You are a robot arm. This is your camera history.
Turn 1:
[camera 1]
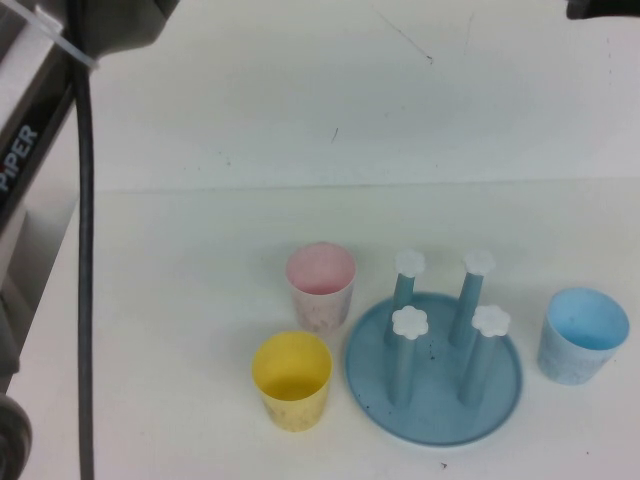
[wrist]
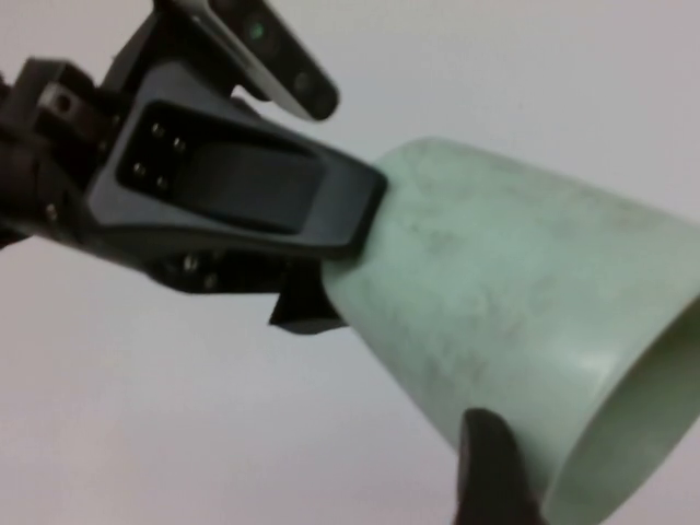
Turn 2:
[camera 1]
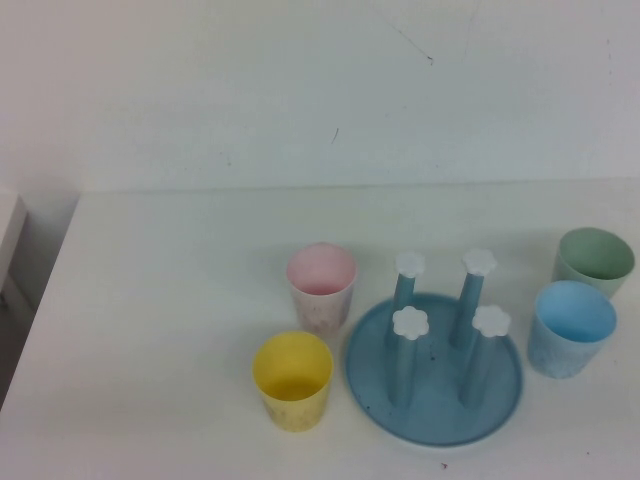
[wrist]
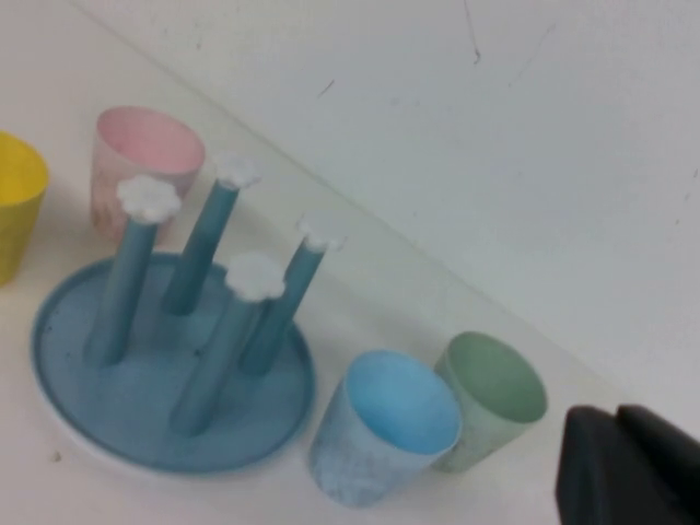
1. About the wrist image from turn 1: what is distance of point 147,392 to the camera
approximately 662 millimeters
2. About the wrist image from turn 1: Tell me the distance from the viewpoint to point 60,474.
approximately 697 millimeters
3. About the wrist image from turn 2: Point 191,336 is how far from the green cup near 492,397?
approximately 223 millimeters
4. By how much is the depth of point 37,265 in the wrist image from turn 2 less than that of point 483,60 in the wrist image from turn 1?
110 millimeters
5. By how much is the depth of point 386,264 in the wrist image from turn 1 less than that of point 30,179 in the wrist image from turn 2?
263 millimeters
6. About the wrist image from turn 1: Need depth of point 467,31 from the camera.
approximately 567 millimeters
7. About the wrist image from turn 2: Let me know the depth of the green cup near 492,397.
approximately 491 millimeters
